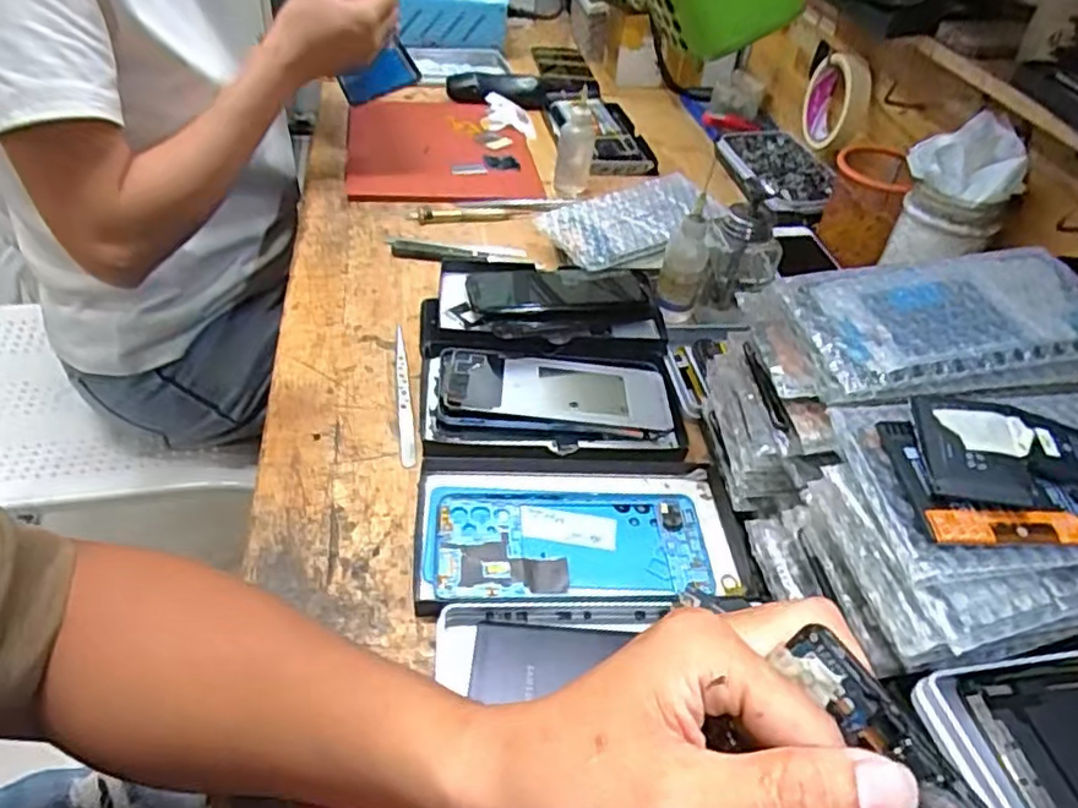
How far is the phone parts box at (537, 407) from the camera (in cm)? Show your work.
Edges: (422, 396), (678, 417)
Actual size: about 18.2 cm
Size in pixels = sqrt((678 - 422)^2 + (417 - 396)^2) = 257 px
Focal length: about 720 px
Distance = focal length * actual size / size in pixels = 720 * 18.2 / 257 = 51.0 cm
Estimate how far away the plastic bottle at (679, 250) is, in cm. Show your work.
Edges: (705, 192), (665, 320)
Actual size: about 10.8 cm
Size in pixels = sqrt((705 - 665)^2 + (320 - 192)^2) = 134 px
Distance = focal length * actual size / size in pixels = 720 * 10.8 / 134 = 58.0 cm
